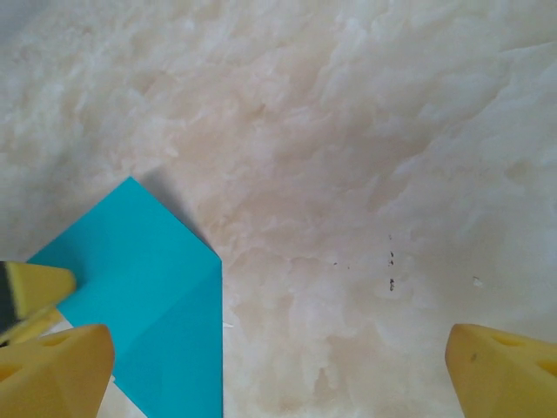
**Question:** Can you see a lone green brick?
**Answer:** no

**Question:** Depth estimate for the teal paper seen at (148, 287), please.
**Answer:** about 0.233m

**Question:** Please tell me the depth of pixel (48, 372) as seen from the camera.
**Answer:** about 0.069m

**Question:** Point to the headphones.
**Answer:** not in this picture

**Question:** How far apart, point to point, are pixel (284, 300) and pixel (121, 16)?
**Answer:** about 0.374m

